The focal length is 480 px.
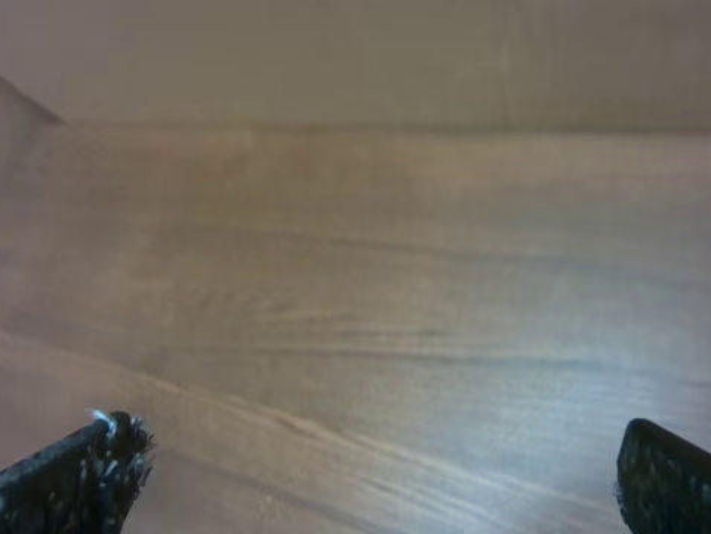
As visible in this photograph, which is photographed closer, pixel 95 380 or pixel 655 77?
pixel 655 77

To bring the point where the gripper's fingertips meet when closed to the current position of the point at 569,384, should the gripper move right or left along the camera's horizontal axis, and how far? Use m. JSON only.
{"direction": "right", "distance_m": 0.191}

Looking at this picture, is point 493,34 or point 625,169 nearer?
point 493,34

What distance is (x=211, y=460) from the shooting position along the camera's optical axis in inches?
21.25

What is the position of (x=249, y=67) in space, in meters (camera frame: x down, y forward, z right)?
(-0.248, 0.604, -0.130)

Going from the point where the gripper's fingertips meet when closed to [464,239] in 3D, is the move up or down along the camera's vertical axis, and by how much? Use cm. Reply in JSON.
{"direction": "up", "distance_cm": 6.5}

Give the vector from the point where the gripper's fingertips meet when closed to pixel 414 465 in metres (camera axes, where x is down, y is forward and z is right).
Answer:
(0.155, 0.361, 0.050)

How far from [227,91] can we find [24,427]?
0.52m

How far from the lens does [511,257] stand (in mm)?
496

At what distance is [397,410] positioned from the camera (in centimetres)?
48.2

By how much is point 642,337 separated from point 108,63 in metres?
0.75

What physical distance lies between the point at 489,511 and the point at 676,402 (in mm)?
187

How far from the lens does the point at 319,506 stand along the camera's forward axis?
1.560 feet

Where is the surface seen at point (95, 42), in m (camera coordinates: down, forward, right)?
(-0.297, 0.653, -0.342)

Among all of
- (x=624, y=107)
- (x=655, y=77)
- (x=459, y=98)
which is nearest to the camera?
(x=655, y=77)

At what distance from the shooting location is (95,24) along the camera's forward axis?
2.028 ft

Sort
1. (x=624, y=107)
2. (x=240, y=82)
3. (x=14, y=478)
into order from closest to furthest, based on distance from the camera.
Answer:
(x=14, y=478) < (x=624, y=107) < (x=240, y=82)

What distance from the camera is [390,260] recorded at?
550 mm

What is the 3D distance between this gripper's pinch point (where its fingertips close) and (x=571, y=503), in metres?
0.39

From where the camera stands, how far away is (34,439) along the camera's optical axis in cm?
64.8

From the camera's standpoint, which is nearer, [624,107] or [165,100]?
[624,107]

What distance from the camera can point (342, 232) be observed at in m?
0.59

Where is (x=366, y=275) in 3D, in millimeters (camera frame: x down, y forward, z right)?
(9, 554, 14)

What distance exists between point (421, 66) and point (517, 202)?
18.0 centimetres

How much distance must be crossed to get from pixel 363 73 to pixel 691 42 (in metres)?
0.32

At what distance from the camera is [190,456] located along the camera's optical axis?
551 millimetres

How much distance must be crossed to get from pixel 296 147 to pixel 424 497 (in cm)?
46.8
